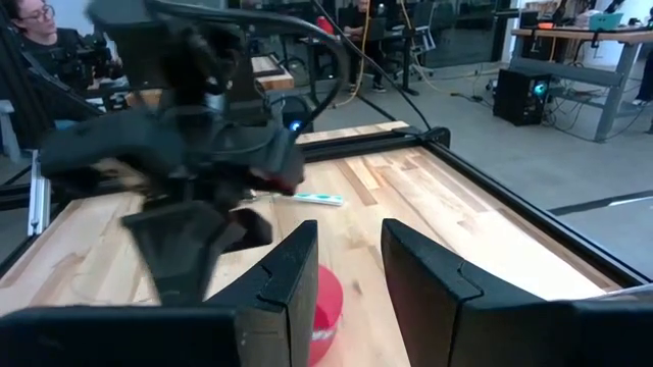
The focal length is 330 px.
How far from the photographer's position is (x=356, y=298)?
0.376m

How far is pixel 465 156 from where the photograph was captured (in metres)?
2.732

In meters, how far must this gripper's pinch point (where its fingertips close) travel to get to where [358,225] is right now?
0.395

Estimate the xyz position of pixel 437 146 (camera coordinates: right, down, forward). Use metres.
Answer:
(0.242, -0.075, 0.717)

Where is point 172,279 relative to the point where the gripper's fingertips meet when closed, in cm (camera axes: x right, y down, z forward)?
(-10.3, 4.2, 9.3)

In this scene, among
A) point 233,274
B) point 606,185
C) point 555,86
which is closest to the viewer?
point 233,274

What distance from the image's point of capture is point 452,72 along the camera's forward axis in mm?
5233

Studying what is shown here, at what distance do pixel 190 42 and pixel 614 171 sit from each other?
3038 mm

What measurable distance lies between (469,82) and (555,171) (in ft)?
9.246

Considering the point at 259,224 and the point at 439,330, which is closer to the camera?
the point at 439,330

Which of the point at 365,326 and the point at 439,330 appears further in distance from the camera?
the point at 365,326

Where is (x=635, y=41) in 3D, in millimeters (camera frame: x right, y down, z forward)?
(2347, -1056, 2503)

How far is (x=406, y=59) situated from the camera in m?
4.702

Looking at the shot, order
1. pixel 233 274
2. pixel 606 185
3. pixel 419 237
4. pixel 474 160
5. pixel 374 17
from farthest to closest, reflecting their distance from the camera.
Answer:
1. pixel 374 17
2. pixel 474 160
3. pixel 606 185
4. pixel 233 274
5. pixel 419 237

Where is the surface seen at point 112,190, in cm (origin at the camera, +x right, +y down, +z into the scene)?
(-41.0, 1.8, 64.0)

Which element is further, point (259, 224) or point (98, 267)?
point (98, 267)

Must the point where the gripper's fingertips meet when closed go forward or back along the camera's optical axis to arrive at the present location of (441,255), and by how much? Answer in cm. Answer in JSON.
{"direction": "back", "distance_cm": 3.1}

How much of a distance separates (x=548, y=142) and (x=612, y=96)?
22.50 inches

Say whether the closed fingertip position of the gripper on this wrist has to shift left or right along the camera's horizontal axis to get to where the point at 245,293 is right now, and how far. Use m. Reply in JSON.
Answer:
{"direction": "left", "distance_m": 0.025}

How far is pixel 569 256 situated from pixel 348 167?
1.286 feet

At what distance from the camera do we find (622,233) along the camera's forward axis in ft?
5.760

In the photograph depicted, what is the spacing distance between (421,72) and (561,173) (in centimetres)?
321.9

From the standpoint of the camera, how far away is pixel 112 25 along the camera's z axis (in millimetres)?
186

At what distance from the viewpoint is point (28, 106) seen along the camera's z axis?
0.542 metres

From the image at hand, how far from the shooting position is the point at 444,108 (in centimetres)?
397.4

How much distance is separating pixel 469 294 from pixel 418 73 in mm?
5574

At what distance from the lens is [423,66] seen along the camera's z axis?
528.6 centimetres
